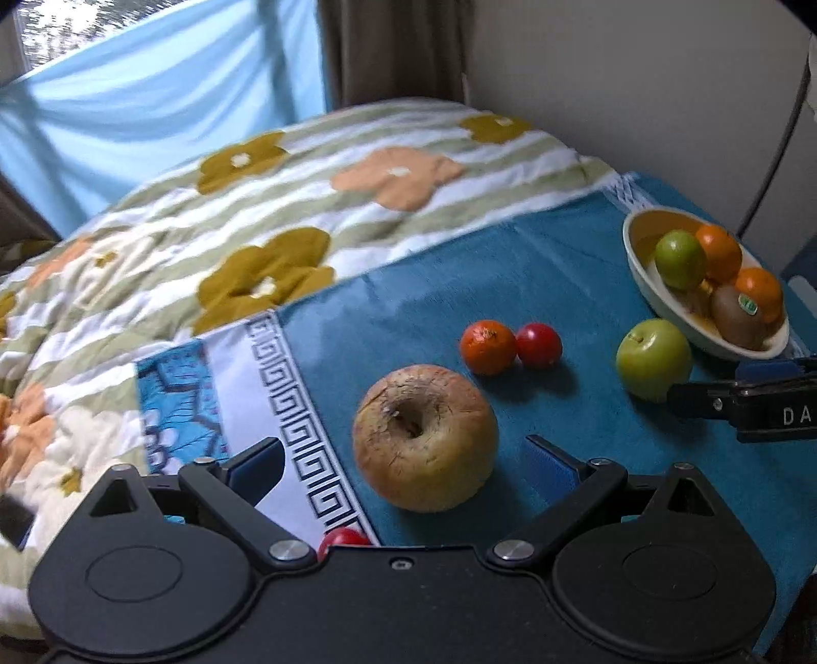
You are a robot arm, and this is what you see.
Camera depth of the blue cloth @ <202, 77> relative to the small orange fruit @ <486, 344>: farther.
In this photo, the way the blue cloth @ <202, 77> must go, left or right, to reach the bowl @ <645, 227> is right.
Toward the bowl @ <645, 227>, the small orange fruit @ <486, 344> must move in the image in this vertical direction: up.
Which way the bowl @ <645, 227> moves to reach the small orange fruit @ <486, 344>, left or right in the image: left.
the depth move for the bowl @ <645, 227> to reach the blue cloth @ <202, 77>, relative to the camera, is farther
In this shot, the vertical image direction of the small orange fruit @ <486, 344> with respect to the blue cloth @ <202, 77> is down.
